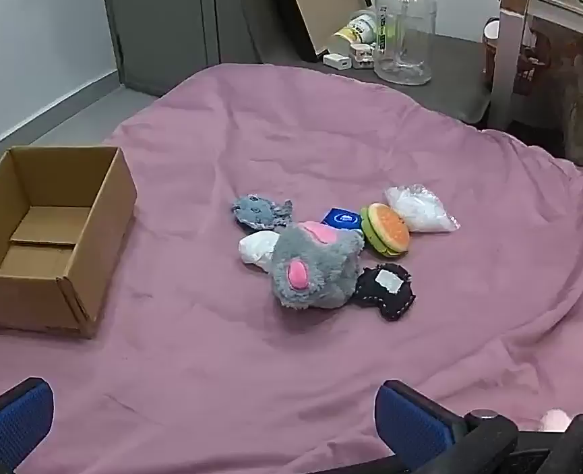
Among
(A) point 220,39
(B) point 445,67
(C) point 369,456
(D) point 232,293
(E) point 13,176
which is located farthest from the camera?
(A) point 220,39

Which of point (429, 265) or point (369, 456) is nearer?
point (369, 456)

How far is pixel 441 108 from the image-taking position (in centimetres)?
83.6

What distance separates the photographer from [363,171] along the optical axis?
2.114ft

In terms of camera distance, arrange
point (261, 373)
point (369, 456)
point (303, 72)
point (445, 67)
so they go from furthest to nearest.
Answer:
point (445, 67) > point (303, 72) > point (261, 373) > point (369, 456)

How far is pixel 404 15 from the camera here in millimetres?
838

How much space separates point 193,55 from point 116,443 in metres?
1.463

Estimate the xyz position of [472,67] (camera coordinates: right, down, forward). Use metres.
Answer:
(0.391, -0.354, 0.978)

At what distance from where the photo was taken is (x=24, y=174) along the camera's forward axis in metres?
0.545

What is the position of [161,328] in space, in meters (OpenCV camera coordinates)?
(-0.123, 0.087, 0.466)

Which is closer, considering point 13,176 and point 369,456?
point 369,456

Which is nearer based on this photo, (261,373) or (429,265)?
(261,373)

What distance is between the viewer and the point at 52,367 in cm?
43.1

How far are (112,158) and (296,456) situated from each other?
14.41 inches

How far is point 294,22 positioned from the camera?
3.128 feet

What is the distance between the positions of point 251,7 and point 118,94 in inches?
42.04

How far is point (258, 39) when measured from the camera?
93.2 centimetres

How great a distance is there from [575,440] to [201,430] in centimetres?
35.3

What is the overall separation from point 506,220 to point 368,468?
0.356 metres

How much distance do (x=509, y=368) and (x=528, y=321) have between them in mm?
64

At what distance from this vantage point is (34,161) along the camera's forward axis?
1.751 feet

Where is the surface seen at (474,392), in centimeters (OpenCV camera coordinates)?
(15.7, 12.7, 39.1)

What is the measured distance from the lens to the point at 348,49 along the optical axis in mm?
966
